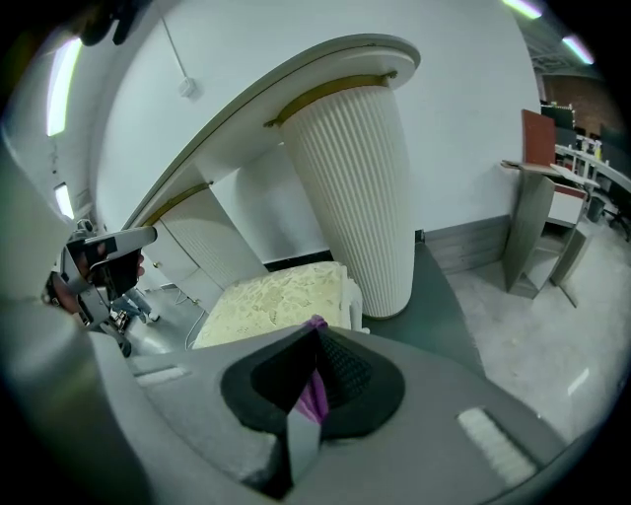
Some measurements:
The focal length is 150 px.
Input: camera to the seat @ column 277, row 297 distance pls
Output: 10.7 in.
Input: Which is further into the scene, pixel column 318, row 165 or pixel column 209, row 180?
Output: Pixel column 209, row 180.
